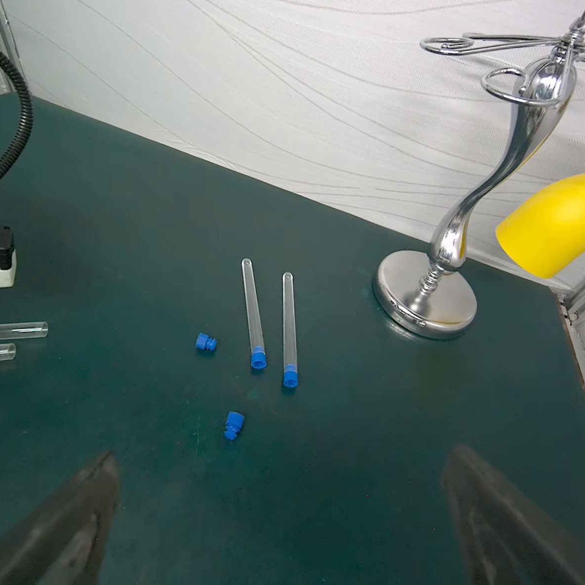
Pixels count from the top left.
Input: gripper to the blue stopper at [234, 424]: go left or go right?
(1) left (2) right
Output: (1)
Input: if the hand moves 3 in straight ahead, does it still fall short of the blue stopper at [234, 424]
(1) Yes (2) No
Output: (1)
